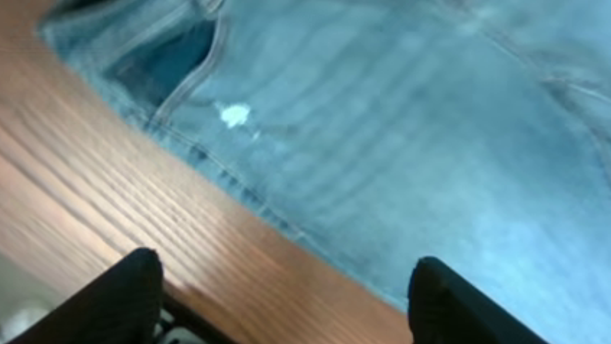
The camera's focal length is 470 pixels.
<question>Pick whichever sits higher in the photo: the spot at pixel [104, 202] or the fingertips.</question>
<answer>the spot at pixel [104, 202]</answer>
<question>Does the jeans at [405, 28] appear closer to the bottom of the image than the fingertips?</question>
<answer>no</answer>
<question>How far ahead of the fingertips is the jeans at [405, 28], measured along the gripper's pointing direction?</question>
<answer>roughly 26.2 cm</answer>
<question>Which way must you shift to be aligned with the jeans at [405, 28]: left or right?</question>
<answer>right</answer>
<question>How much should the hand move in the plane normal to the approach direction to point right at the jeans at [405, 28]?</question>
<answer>8.5 cm to the right, 2.6 cm down</answer>
